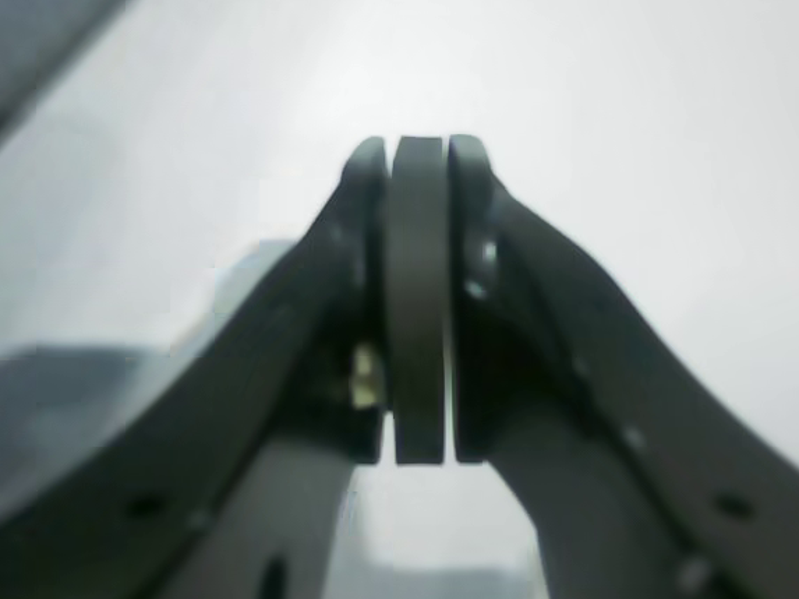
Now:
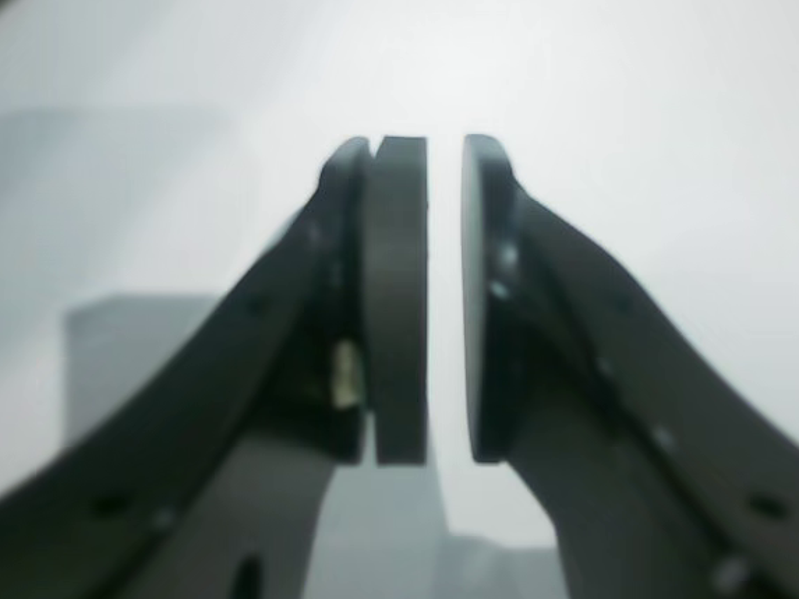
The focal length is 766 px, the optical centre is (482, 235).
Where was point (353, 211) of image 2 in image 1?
on the gripper
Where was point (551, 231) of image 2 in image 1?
on the gripper
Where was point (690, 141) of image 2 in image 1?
hidden
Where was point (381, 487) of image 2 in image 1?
hidden
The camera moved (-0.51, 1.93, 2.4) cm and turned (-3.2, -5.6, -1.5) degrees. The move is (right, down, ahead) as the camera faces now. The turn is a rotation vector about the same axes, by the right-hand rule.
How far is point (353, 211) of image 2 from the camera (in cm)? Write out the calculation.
In image 1: it moves with the camera, so can't triangulate
Depth ~ 9.6 cm
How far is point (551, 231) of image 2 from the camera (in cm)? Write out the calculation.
In image 1: it moves with the camera, so can't triangulate
Depth ~ 9.3 cm
